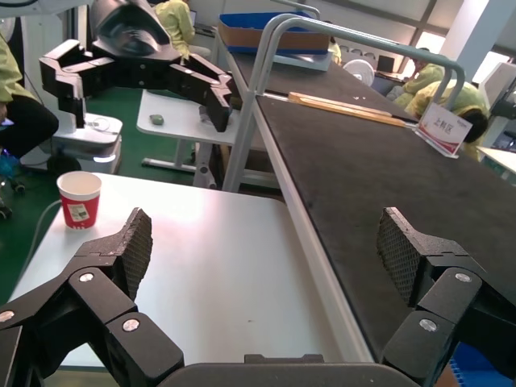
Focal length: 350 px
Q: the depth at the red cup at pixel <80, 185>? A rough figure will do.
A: 66 cm
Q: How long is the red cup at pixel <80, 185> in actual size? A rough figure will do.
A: 11 cm
